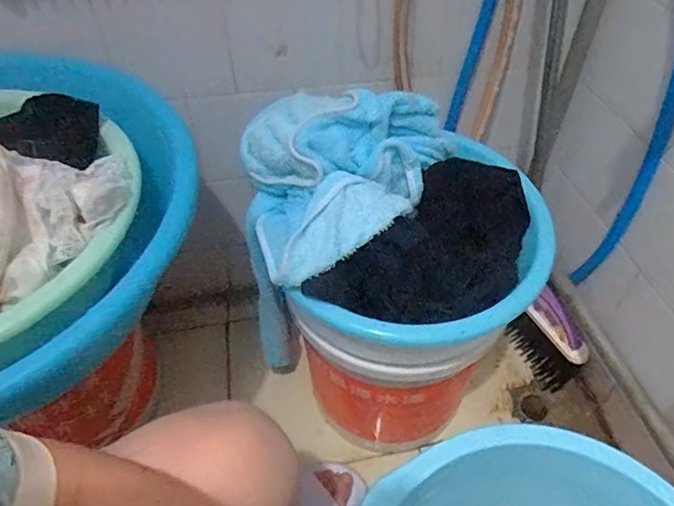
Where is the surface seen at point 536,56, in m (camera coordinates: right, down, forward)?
(0.297, -0.292, 0.726)

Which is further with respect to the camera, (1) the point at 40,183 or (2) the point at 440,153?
(2) the point at 440,153

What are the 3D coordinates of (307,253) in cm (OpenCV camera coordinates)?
(-2.9, -0.1, 50.9)

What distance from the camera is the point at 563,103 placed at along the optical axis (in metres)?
0.762

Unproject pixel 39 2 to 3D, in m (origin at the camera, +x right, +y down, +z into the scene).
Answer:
(-0.331, -0.280, 0.573)

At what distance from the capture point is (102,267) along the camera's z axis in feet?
1.486

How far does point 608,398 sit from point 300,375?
1.800 ft

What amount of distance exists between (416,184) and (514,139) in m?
0.339

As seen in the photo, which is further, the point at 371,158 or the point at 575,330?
the point at 575,330

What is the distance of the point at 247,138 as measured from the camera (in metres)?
0.583

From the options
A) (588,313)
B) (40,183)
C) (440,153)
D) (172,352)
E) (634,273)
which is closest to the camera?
(40,183)

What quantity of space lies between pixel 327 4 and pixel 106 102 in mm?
306

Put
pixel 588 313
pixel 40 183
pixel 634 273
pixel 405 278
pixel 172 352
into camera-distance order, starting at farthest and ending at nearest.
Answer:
1. pixel 172 352
2. pixel 588 313
3. pixel 634 273
4. pixel 405 278
5. pixel 40 183

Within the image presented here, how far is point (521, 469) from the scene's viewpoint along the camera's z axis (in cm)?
46.3

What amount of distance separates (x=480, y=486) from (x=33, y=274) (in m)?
0.430

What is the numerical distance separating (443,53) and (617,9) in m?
0.239

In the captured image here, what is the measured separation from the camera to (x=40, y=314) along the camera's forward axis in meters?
0.425

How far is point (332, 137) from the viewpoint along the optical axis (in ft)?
1.763

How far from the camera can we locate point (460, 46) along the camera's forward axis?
71.2cm

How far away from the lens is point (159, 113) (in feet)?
2.155

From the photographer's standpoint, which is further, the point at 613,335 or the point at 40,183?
the point at 613,335

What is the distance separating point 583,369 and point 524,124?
416 mm

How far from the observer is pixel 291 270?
50.9 centimetres
